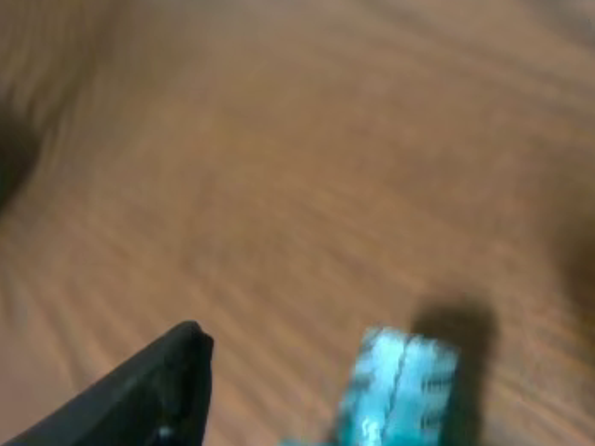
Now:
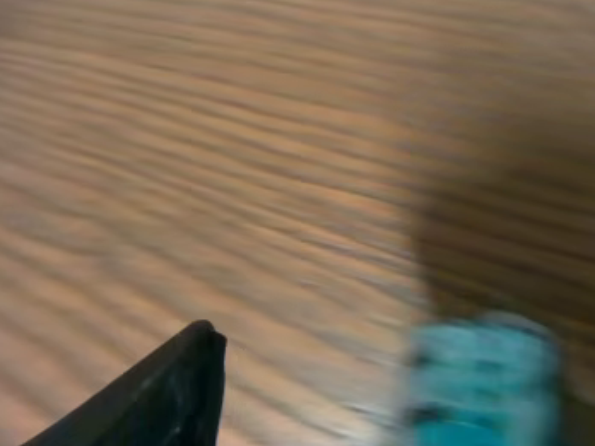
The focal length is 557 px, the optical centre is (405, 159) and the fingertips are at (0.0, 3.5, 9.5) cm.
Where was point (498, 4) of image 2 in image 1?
[488, 127]
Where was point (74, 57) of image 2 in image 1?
[204, 117]
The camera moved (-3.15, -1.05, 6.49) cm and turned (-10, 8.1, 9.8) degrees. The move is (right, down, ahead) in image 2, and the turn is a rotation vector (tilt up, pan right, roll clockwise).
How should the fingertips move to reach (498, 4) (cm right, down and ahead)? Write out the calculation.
Match in image 1: (488, 127)
Lens distortion: small
With the camera's turn undone = (488, 127) rotated by (10, -8.1, -9.8) degrees = (395, 21)
Shift in x = 395 − 498 = -103 px
Pixels from centre = 395 − 405 = -10 px
Depth = (focal length × move right − pixels from centre × move ahead) / shift = (557 × (-3.15) − (-10) × 6.49) / (-103) = (-1754.55 − (-64.9)) / (-103) = -1689.65 / (-103) = 16.4 cm
Right of the camera = (x − centre x) × depth / focal length = (498 − 405) × 16.4 / 557 = 2.7 cm
Down from the camera = (y − centre y) × depth / focal length = (4 − 159) × 16.4 / 557 = -4.6 cm
From the fingertips = (right, down, depth) − fingertips = (2.7, -4.6, 16.4) − (0.0, 3.5, 9.5) = (2.7, -8.1, 6.9) cm
Would closing now pinch that exact spot? no
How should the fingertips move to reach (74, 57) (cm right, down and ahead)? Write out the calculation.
Match in image 1: (204, 117)
Lens distortion: small, but there's too little parallax to triangulate reliably
Depth by eye ≈ 21.3 cm
Right of the camera ≈ -12.8 cm
Down from the camera ≈ -4.0 cm
From the fingertips = (right, down, depth) − fingertips = (-12.8, -4.0, 21.3) − (0.0, 3.5, 9.5) = (-12.8, -7.5, 11.8) cm
Would closing now pinch that exact spot? no
